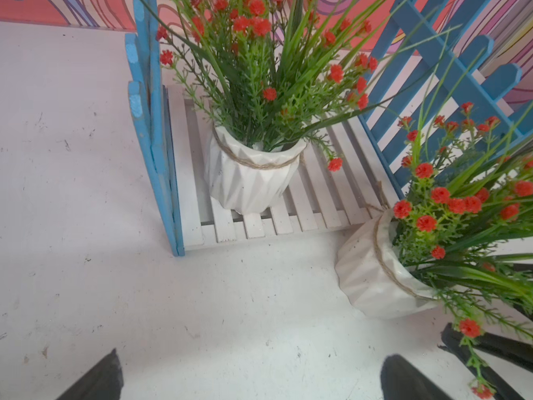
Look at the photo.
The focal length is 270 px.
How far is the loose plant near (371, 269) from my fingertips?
183 mm
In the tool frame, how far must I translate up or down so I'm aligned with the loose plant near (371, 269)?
down 58 mm
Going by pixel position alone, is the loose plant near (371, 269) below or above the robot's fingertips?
above
